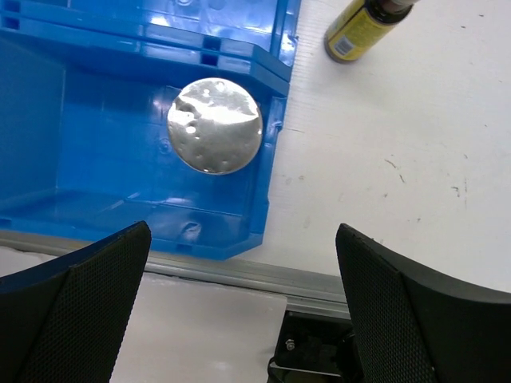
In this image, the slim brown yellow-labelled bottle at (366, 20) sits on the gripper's right.
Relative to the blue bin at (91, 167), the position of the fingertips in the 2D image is lower.
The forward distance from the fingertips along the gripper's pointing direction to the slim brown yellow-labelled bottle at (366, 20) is 17.4 centimeters.
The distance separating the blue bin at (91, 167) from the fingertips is 25.5 centimeters.
